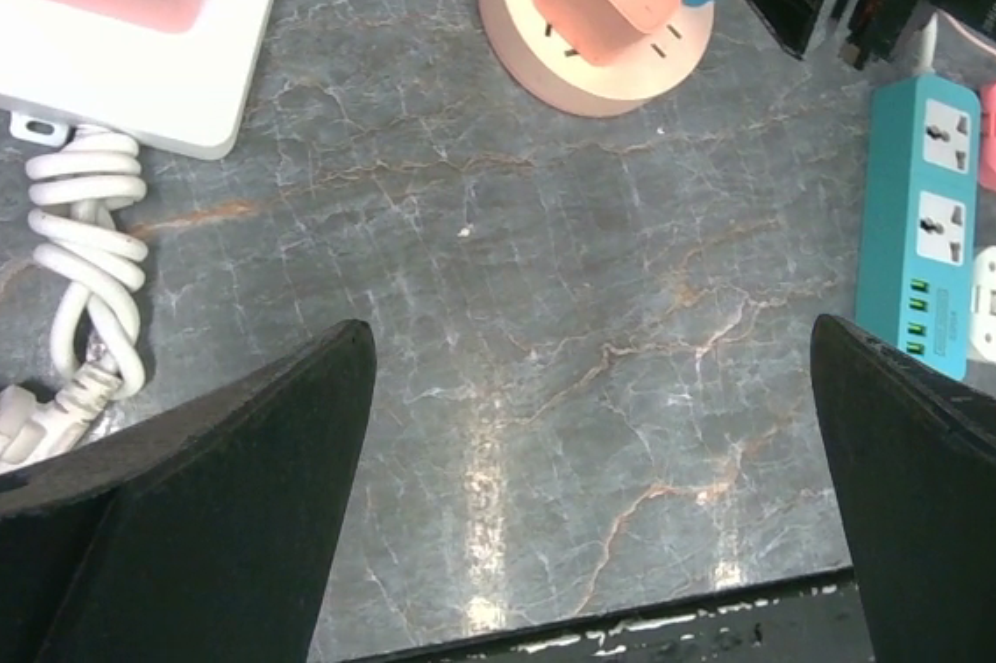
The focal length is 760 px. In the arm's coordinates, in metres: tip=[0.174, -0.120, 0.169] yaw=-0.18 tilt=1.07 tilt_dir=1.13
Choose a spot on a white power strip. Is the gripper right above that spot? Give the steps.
White power strip: at (53, 62)
Going straight down, the gripper lands at: (414, 341)
Gap right in the image ≈ -0.118 m
Gap up in the image ≈ 0.083 m
Image right, in the arm's axes = (cos(yaw), sin(yaw)) = (cos(-0.18), sin(-0.18)) = (0.984, -0.179)
Image up, in the arm's axes = (-sin(yaw), cos(yaw)) = (0.179, 0.984)
Move = gap right · image right + gap up · image up = -0.118 · (0.984, -0.179) + 0.083 · (0.179, 0.984) = (-0.101, 0.103) m
New position = tip + move = (0.174, -0.120) + (-0.101, 0.103) = (0.073, -0.017) m
Distance to move = √((-0.101)² + 0.103²) = 0.144 m
Lined up (within 0.02 m)? 0.144 ≥ 0.02, so no
